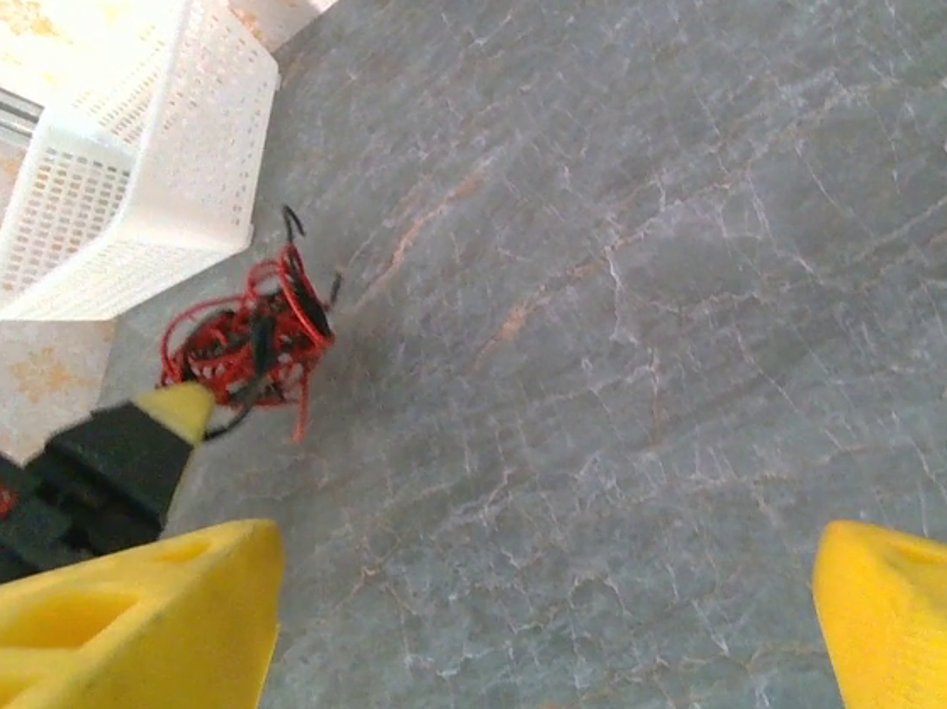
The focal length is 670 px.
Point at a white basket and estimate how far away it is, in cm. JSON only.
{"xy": [131, 199], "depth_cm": 43.2}
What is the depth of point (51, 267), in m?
0.66
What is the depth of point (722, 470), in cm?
24.3
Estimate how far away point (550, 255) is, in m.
0.33
